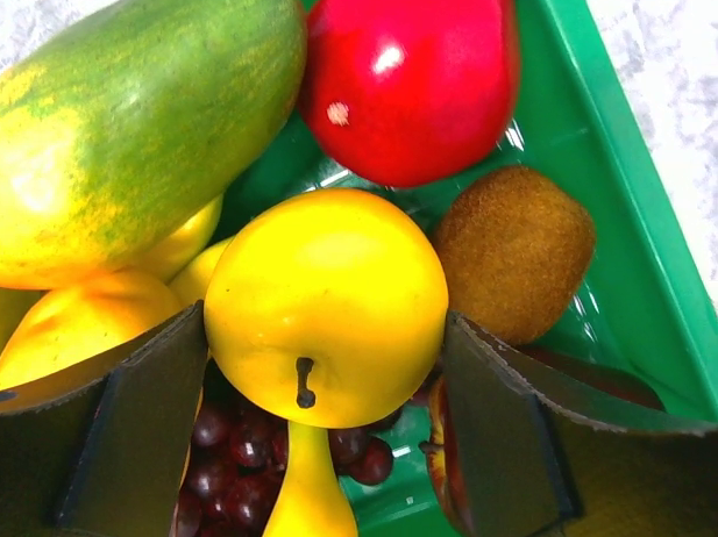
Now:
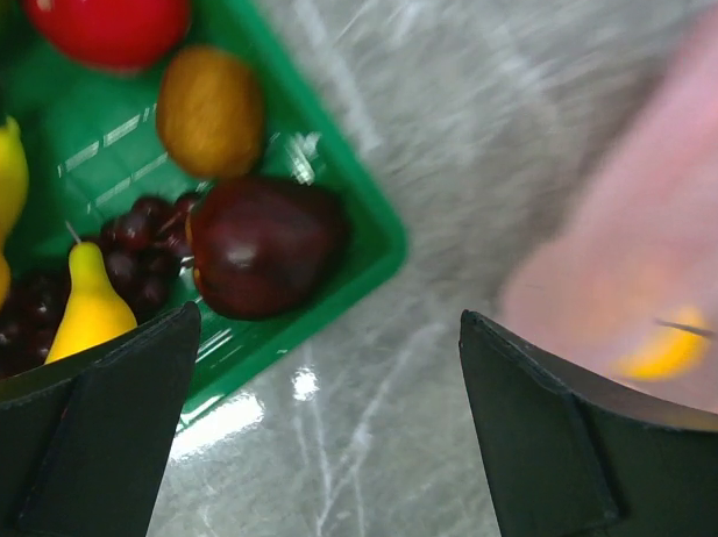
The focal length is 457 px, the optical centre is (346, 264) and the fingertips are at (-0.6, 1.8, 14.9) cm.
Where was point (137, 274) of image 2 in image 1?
[363, 448]
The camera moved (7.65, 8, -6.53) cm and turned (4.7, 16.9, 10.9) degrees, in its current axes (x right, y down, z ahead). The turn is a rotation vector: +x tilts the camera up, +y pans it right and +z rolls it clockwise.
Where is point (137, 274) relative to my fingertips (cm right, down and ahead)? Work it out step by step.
Match in image 1: (363, 448)
Lens distortion: small
Corrected for the turn = (363, 448) rotated by (-4.7, -16.9, -10.9) degrees = (266, 504)
Parallax in y = 504 - 274 = 230 px
Pixels from centre = 504 - 264 = 240 px
Depth = (focal length · move down - pixels from centre · move ahead) / parallax = (457 · 8 - 240 · (-6.53)) / 230 = (3656 - (-1567.2)) / 230 = 5223.2 / 230 = 22.7 cm
Right of the camera = (x - centre x) · depth / focal length = (137 - 346) · 22.7 / 457 = -10.4 cm
Down from the camera = (y - centre y) · depth / focal length = (274 - 264) · 22.7 / 457 = 0.5 cm
Offset = (right, down, depth) - fingertips = (-10.4, 0.5, 22.7) - (-0.6, 1.8, 14.9) = (-9.8, -1.3, 7.8) cm
Would the fingertips close on that exact spot? no
